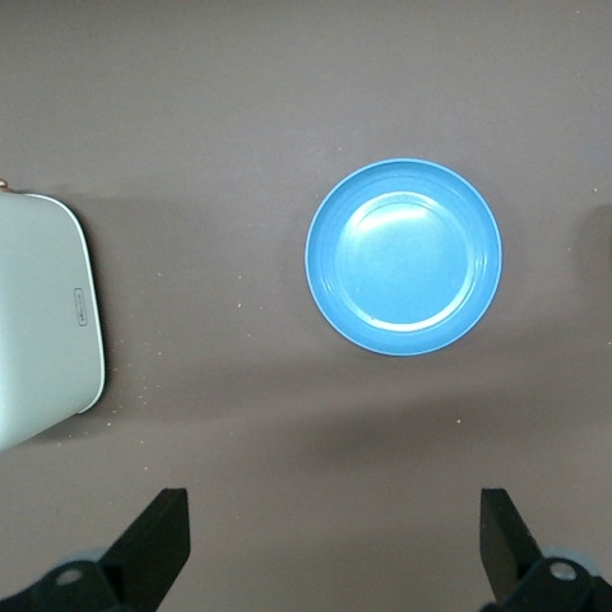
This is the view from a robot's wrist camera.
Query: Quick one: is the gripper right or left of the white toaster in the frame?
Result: right
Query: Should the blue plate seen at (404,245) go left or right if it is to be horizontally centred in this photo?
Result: left
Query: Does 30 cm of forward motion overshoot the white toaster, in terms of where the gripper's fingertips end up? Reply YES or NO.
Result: YES
